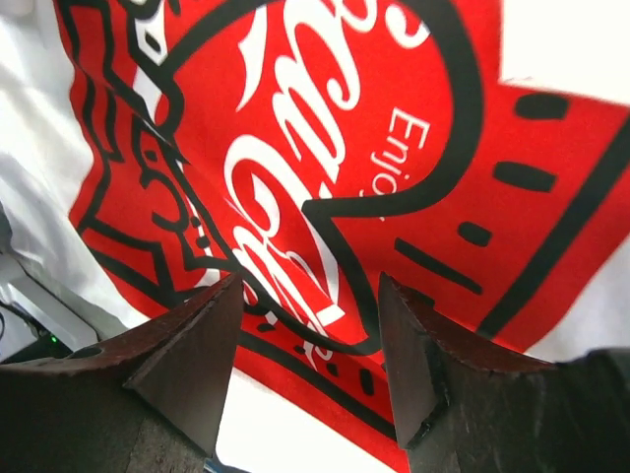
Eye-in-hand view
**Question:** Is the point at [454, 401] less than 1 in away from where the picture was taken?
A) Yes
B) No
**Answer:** B) No

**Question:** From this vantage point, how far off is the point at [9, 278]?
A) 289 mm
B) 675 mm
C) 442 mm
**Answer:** C) 442 mm

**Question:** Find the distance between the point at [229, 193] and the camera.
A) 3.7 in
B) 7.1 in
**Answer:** B) 7.1 in

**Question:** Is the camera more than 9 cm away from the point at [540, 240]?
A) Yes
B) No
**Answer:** A) Yes

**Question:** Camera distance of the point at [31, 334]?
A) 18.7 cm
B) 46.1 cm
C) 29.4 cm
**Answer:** B) 46.1 cm

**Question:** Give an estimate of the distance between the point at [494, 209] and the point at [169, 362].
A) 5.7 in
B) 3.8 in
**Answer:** B) 3.8 in

